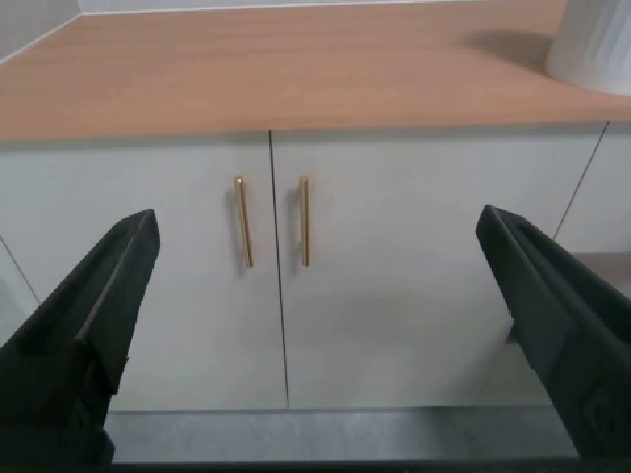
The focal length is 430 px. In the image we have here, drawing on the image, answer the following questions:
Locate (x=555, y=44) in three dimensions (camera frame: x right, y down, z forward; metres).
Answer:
(0.313, -0.252, 0.578)

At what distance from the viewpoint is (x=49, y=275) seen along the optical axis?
2.110 feet

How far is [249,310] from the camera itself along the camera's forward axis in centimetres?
73.2

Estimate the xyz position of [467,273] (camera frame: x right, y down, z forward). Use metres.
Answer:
(0.242, 0.060, 0.702)

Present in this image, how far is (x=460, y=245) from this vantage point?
659mm

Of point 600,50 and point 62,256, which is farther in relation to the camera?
point 62,256

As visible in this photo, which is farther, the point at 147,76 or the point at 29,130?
the point at 147,76

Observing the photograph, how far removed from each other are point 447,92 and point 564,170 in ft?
0.617

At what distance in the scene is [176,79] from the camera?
0.590 metres

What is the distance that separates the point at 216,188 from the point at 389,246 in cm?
27.0

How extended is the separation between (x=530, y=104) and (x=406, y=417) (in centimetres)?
79.2

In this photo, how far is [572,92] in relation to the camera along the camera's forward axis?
1.784ft

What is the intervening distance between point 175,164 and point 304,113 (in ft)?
0.575

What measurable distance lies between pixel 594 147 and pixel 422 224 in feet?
0.754

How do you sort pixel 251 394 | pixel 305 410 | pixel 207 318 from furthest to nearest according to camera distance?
1. pixel 305 410
2. pixel 251 394
3. pixel 207 318

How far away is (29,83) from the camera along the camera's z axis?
0.585m

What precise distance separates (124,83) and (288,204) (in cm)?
28.5

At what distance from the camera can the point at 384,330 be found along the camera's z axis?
0.791 meters

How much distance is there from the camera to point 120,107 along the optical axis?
1.689 feet

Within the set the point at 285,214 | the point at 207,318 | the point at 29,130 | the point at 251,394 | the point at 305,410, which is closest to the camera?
the point at 29,130

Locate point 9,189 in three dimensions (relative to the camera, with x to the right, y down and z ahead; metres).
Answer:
(-0.403, -0.062, 0.538)

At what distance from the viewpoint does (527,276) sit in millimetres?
103

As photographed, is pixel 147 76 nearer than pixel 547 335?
No
